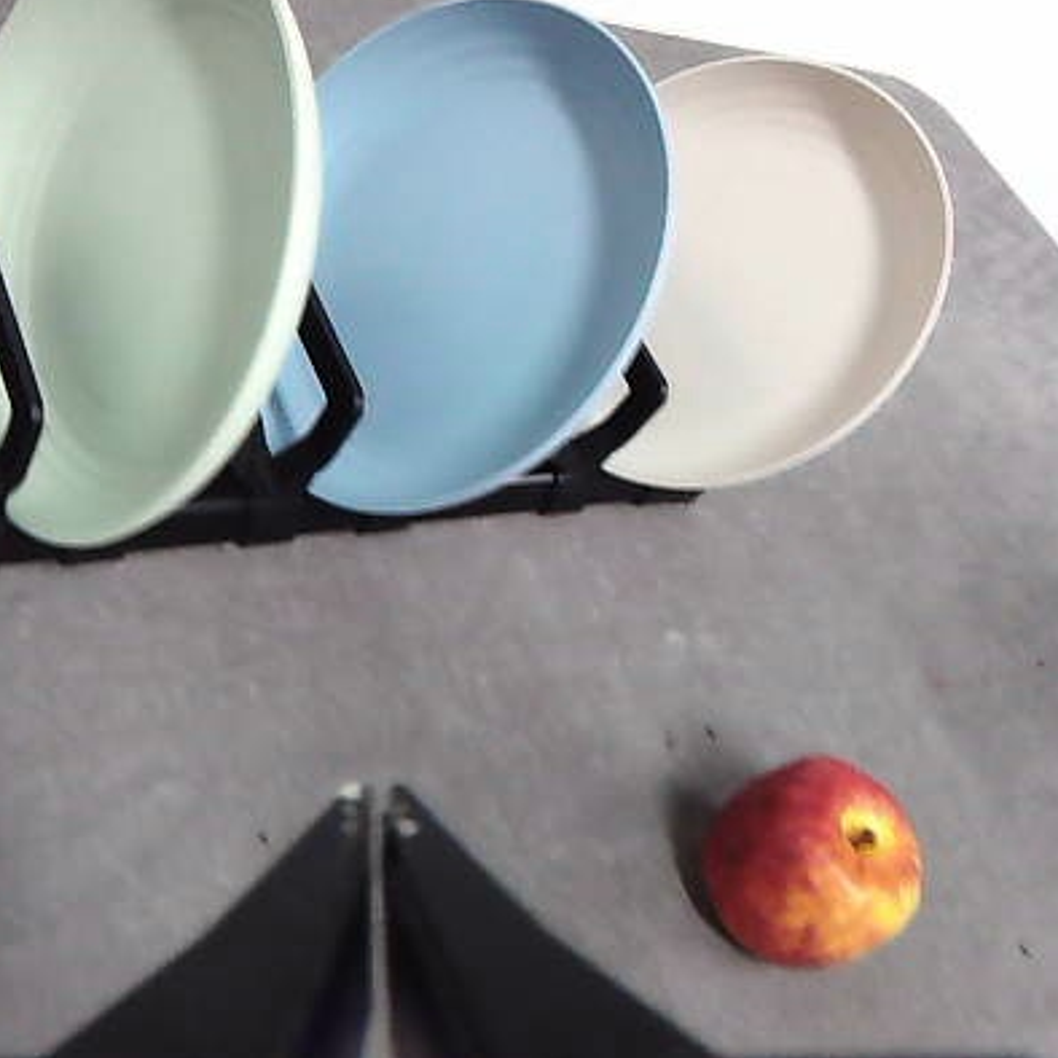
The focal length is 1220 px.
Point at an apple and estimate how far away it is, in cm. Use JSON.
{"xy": [812, 863], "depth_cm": 43.6}
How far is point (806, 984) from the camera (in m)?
0.473
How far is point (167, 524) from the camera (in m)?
0.457
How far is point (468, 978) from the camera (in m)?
0.089
